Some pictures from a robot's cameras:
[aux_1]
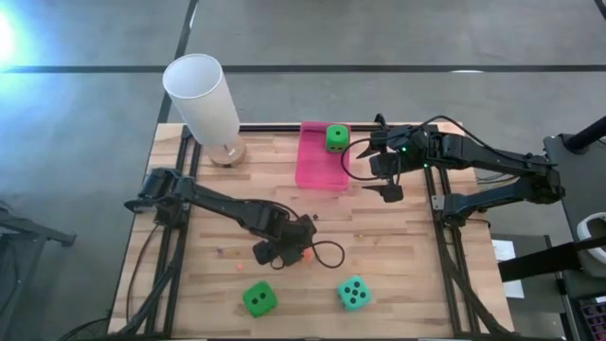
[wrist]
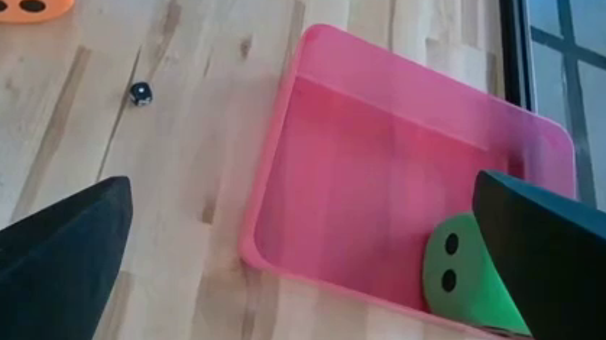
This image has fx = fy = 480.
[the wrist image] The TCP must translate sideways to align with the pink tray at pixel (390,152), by 0.094 m to the right.
